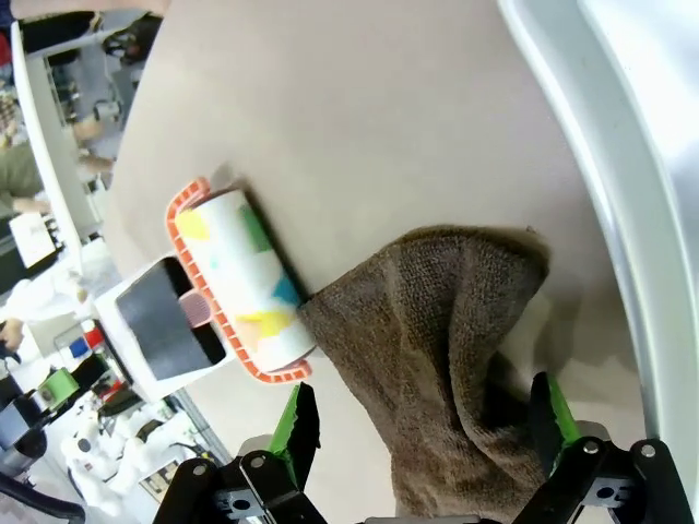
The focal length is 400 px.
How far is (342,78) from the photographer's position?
14.6 cm

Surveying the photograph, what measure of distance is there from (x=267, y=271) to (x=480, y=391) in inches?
5.29

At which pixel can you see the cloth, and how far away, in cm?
(459,361), 12.8 cm

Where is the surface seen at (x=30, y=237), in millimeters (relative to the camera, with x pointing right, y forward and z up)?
(-3638, 3602, 426)

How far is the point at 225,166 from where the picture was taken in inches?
9.28

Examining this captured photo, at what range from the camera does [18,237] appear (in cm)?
353.5

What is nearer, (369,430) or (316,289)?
(316,289)

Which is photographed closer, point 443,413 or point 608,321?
point 608,321

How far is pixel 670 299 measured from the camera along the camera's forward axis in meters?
0.080

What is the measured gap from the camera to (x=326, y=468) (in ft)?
1.195

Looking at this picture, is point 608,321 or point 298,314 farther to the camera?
point 298,314

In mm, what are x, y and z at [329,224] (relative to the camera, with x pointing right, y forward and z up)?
(-7, 192, 24)

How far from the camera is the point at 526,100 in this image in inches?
4.04

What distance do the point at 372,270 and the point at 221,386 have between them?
1.279ft

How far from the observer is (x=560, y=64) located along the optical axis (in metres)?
0.071

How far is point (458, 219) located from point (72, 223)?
1.489 metres

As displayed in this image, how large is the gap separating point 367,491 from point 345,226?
0.257m

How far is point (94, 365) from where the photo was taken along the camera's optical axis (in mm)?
287
